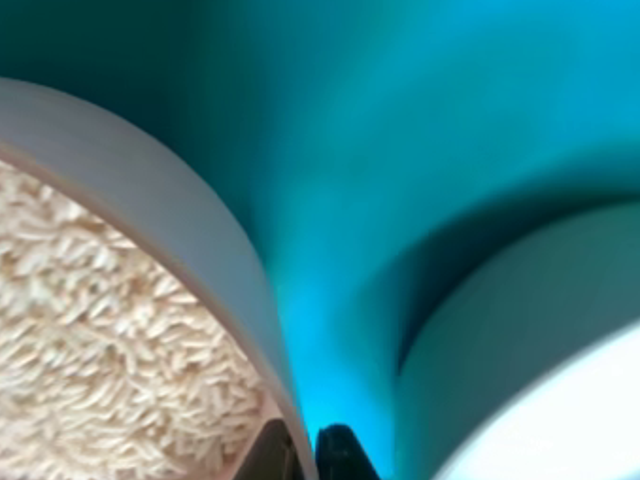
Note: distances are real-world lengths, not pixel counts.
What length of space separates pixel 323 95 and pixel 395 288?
1.86 inches

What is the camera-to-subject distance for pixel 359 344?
14.5 cm

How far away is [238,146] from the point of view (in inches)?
4.62

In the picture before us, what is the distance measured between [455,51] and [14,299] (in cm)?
9.8

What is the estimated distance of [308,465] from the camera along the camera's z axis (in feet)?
0.268

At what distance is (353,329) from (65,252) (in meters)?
0.065

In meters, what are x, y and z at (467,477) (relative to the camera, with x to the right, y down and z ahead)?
(0.039, 0.062, 0.162)

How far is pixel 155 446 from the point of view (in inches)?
5.33

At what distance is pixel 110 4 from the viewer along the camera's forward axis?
0.102 meters

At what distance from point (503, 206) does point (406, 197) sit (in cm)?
2.1

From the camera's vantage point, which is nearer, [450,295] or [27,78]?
[27,78]

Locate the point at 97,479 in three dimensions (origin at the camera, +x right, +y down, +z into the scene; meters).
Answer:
(-0.051, 0.055, 0.140)

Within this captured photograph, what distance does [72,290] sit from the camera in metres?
0.120

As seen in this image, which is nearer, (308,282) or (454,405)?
(454,405)

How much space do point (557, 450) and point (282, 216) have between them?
0.103 metres

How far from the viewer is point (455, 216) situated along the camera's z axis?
0.428 ft

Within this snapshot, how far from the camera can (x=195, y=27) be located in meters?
0.106

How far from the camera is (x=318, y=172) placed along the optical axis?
12.2 centimetres

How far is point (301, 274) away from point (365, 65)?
0.153ft

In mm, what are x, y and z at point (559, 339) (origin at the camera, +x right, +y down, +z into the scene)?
(38, 16, 99)

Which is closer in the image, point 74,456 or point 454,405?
point 454,405
